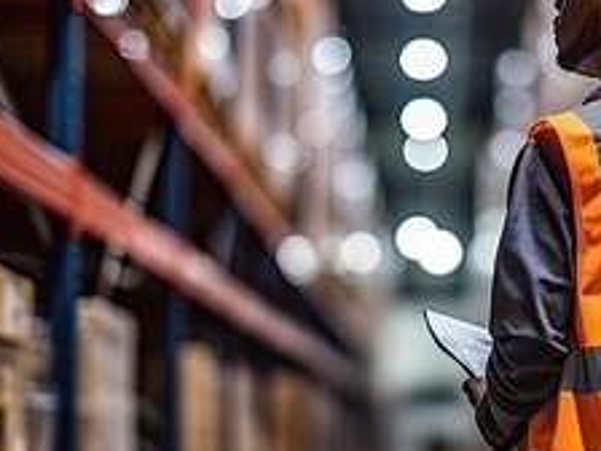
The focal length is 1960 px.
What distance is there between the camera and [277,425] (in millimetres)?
14988

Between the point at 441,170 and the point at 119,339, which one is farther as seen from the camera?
the point at 441,170

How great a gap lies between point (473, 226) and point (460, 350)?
38.1 m

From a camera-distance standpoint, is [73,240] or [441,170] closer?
[73,240]

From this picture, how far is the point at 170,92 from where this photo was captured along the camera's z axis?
8.86 m

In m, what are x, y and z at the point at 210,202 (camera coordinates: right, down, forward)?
(-0.57, -0.15, 12.58)

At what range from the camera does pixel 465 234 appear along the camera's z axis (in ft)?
137

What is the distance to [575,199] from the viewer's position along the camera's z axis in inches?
112

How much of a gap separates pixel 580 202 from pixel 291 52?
13074mm

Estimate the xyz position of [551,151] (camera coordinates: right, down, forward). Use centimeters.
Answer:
(37, -11, 287)

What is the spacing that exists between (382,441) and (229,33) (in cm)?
2696

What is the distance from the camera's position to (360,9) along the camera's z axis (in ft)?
82.9

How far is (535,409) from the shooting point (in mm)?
2873

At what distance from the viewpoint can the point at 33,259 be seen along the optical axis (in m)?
9.23

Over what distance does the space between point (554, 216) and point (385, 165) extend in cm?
3566

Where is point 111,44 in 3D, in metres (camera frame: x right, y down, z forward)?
(-0.70, -0.68, 7.42)

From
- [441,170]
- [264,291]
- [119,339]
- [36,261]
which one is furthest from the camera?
[441,170]

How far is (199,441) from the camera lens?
10.5m

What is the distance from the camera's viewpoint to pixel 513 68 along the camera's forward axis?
2599cm

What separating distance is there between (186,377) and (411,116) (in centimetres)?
2395

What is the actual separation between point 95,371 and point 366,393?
24.2 m

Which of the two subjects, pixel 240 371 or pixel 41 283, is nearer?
pixel 41 283

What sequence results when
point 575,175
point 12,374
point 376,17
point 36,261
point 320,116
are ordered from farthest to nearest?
point 376,17, point 320,116, point 36,261, point 12,374, point 575,175
